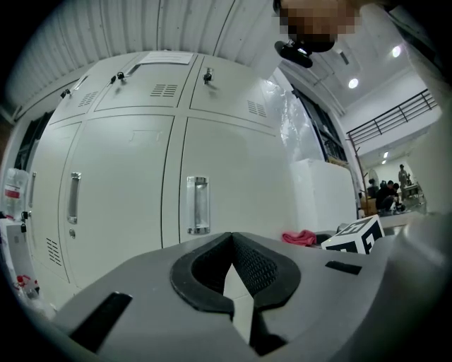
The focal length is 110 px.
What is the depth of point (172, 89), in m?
0.230
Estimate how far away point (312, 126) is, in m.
1.480
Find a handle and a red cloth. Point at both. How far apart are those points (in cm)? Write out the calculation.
Handle: at (198, 214), depth ≈ 18.8 cm
Red cloth: at (306, 237), depth ≈ 18.2 cm
Offset in the image plane ≈ 23.0 cm
Depth offset = 18.8 − 18.2 = 0.6 cm
Distance = √(offset in the image plane² + depth offset²) = √(23.0² + 0.6²) = 23.0 cm
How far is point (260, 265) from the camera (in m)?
0.064
